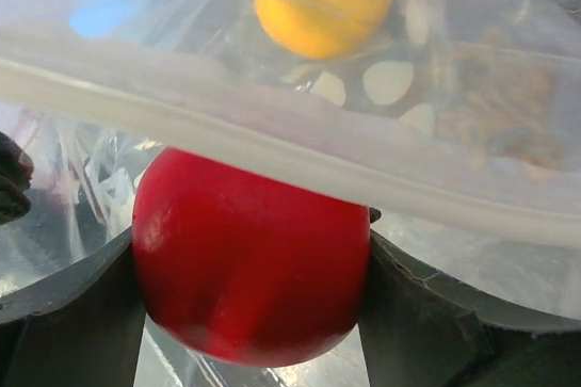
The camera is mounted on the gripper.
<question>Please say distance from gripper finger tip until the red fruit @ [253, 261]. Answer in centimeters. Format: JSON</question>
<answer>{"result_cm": 5.1}</answer>
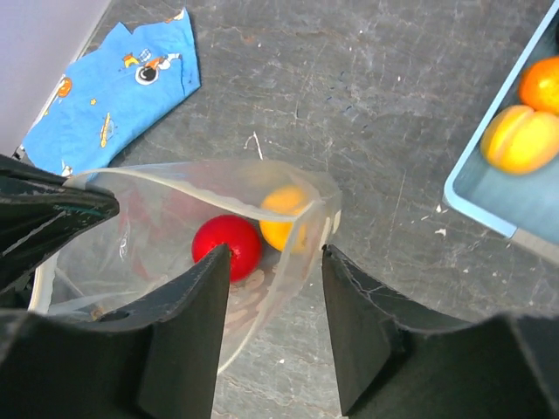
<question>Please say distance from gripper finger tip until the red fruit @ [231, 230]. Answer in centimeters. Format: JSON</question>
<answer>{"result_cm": 20.4}</answer>
